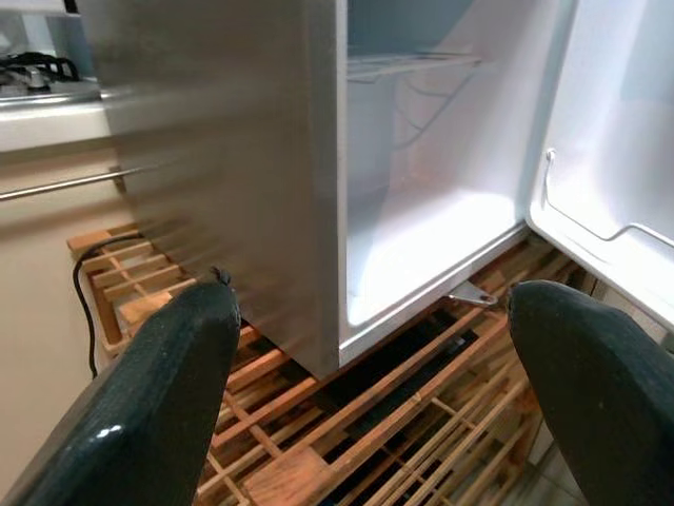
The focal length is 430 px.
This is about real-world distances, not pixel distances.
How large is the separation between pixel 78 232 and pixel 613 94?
650 mm

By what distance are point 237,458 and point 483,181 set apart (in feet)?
1.464

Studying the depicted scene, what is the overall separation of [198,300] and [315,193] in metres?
0.208

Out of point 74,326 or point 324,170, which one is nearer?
point 324,170

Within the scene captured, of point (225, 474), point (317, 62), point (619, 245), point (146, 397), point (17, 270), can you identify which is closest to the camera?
point (146, 397)

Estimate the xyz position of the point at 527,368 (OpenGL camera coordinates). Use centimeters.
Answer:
(4.0, -2.5, -9.4)

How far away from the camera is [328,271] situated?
31.5 centimetres

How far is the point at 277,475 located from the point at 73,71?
686mm

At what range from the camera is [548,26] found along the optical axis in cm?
44.5

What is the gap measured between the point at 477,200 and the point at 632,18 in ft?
0.842

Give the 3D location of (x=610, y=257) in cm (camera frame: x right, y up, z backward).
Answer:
(25.5, -0.3, -40.7)

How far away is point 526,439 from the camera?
0.822m

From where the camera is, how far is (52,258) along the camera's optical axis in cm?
57.0

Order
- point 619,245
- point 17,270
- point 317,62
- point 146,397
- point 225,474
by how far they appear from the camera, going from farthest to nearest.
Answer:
point 17,270 > point 619,245 > point 225,474 > point 317,62 > point 146,397

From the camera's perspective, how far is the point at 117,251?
1.845ft

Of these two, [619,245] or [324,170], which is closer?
[324,170]

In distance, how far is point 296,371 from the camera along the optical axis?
39.7 centimetres

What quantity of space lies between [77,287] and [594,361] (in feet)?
2.158

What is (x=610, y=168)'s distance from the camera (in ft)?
1.374

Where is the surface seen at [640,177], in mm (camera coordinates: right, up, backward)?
(273, 70, -391)

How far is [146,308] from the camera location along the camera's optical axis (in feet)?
1.419

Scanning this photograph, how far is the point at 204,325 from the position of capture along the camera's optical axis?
2.99 inches
